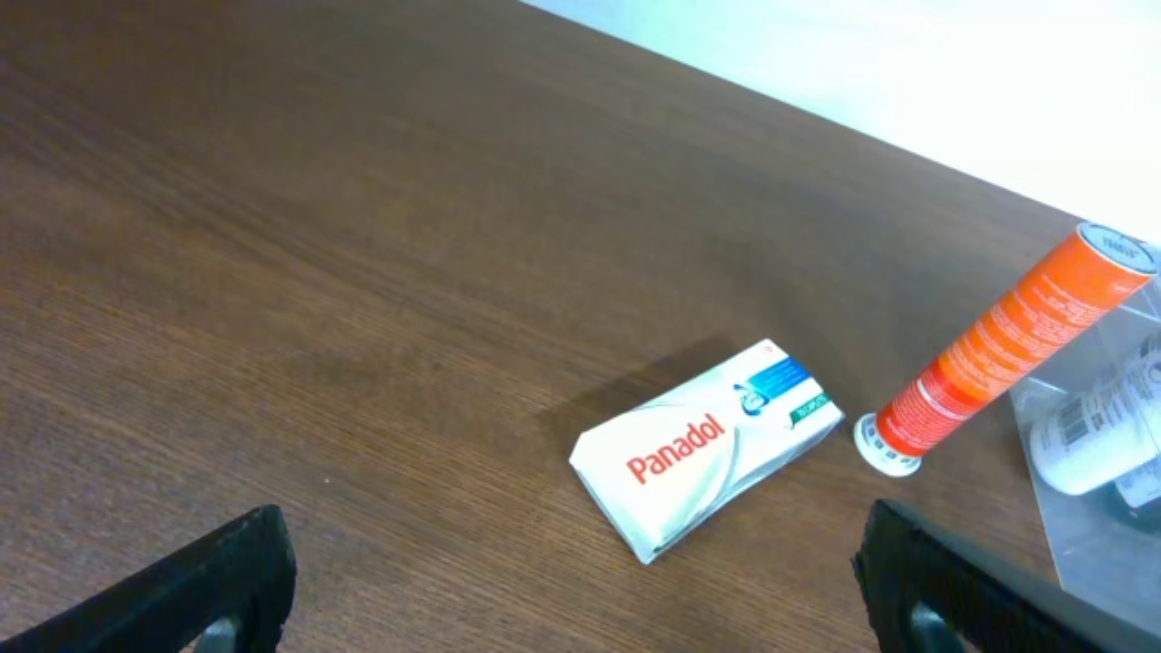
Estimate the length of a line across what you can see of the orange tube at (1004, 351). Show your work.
Physical size ≈ 2.6 cm
Edges: (979, 320), (1022, 374)
Apparent size = sqrt((1022 - 979)^2 + (374 - 320)^2) = 69 px
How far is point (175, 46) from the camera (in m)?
0.388
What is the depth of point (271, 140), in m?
0.347
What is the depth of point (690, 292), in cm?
34.5
